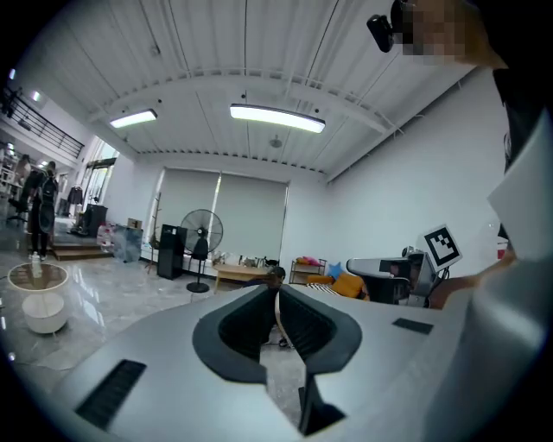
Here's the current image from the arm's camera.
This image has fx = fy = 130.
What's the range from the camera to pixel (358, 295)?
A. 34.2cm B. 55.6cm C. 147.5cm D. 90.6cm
C. 147.5cm
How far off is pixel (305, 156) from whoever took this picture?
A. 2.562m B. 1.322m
A. 2.562m
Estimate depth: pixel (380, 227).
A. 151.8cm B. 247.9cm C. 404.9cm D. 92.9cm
A. 151.8cm
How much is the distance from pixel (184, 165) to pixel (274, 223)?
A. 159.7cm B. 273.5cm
B. 273.5cm
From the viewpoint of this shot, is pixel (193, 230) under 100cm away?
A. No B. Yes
A. No
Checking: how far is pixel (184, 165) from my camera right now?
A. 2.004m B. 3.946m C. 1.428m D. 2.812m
D. 2.812m
